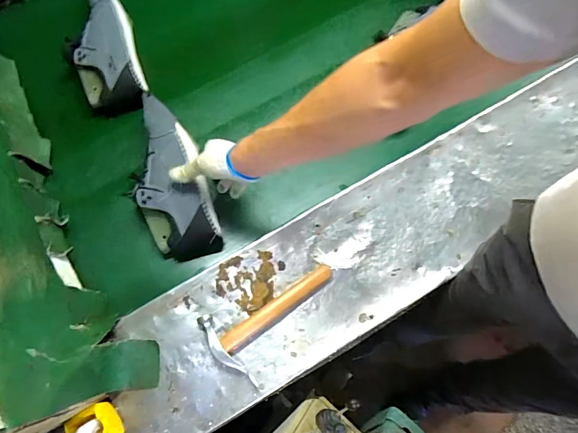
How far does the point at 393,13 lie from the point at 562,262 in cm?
68.9

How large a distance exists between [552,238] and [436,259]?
234 millimetres

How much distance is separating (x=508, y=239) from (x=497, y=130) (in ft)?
1.009

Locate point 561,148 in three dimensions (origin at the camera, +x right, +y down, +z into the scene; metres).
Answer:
(0.506, -0.125, 0.805)

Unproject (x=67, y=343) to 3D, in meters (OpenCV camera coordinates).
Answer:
(-0.305, 0.174, 0.499)

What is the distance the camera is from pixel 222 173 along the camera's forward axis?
61.5 centimetres

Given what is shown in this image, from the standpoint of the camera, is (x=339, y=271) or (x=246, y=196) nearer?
(x=339, y=271)

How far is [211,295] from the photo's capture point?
0.644 meters

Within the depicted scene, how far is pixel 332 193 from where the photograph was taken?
0.780m

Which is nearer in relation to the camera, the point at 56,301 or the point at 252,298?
the point at 56,301

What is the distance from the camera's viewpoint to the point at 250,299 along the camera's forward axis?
65.4 cm

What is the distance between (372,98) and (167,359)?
0.484m

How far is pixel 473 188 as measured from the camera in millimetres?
747

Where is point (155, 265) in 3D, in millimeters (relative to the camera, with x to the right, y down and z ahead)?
(-255, 94, 718)

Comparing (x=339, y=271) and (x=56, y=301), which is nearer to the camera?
(x=56, y=301)

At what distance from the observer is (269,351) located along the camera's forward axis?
630 mm

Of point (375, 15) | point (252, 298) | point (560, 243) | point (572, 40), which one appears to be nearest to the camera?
point (572, 40)

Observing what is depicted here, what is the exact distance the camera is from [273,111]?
840mm

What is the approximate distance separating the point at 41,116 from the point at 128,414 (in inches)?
24.50

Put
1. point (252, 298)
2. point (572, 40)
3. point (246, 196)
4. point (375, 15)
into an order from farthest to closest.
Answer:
point (375, 15)
point (246, 196)
point (252, 298)
point (572, 40)

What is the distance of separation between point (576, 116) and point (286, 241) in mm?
597

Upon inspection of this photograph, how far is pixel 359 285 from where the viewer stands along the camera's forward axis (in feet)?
2.251

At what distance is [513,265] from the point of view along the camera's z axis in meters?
0.552
